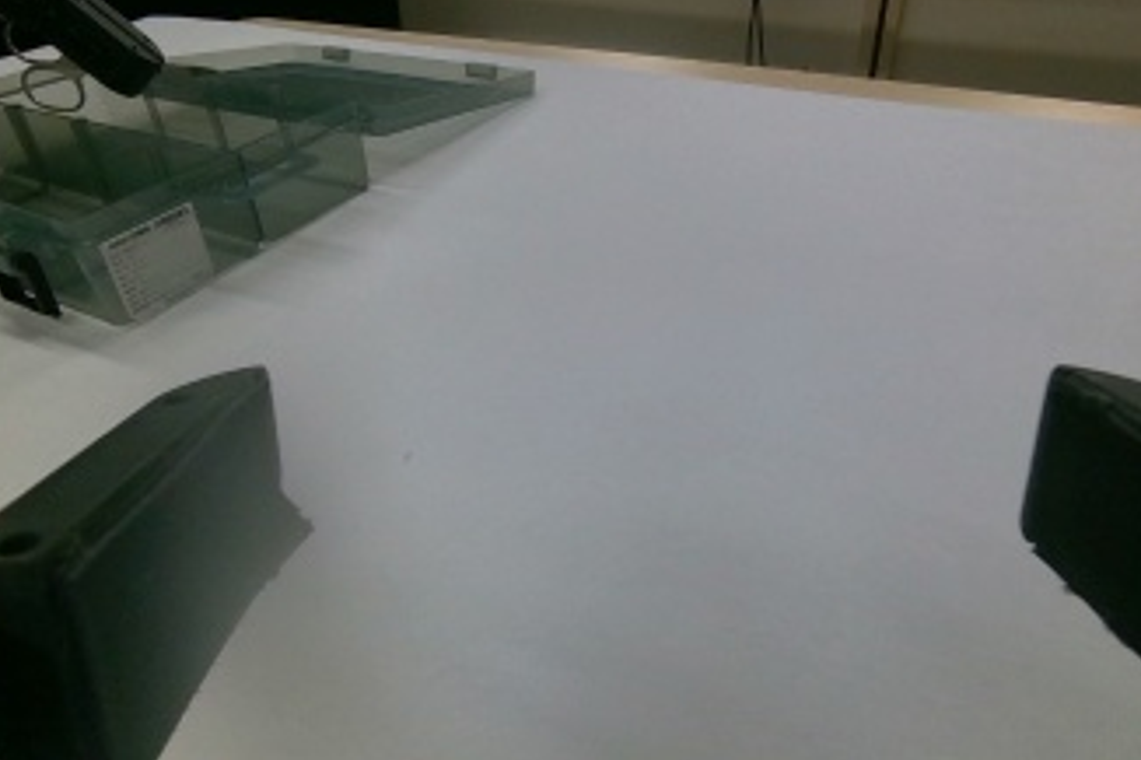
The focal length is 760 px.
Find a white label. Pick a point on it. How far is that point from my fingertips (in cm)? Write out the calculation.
Where the fingertips would meet: pixel (640, 386), depth ≈ 11.2 cm
White label: pixel (155, 257), depth ≈ 25.4 cm
Forward = object depth − fingertip depth = 25.4 − 11.2 = 14.2 cm
Right of the fingertips ≈ -15.1 cm
Down from the fingertips ≈ -3.5 cm
Total distance = √(forward² + right² + down²) = √(14.2² + (-15.1)² + (-3.5)²) = 21.0 cm
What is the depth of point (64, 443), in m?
0.21
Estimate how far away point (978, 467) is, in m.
0.19
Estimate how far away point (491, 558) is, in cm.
17.2
